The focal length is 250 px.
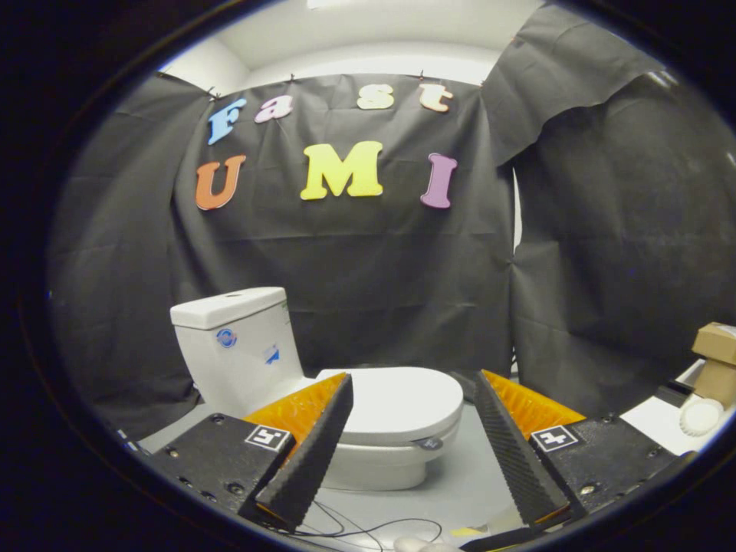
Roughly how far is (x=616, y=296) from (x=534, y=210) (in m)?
0.542

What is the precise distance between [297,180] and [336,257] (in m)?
0.490

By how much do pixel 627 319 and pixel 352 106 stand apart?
5.129 ft

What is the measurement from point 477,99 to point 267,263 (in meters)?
1.564

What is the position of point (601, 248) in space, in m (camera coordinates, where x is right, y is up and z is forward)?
(0.626, 0.095, 0.443)

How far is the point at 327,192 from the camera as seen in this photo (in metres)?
1.109

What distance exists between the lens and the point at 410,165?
1.069 metres

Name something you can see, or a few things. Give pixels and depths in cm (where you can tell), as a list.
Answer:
- tank (239,345): 46.9 cm
- cardboard box (726,356)
- white ribbed disc (701,416)
- white toilet lid (400,399)

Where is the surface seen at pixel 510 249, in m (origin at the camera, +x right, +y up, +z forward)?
(0.625, 0.140, 0.963)

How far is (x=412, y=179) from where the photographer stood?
3.547 feet

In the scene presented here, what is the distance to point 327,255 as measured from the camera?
1167mm

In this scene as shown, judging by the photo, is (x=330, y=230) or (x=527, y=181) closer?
(x=527, y=181)

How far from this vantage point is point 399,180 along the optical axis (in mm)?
1085

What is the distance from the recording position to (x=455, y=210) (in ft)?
3.589

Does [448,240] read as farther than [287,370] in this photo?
Yes

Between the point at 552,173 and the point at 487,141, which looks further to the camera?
the point at 487,141

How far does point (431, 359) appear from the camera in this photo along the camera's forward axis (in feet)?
3.979

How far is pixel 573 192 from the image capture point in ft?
1.700
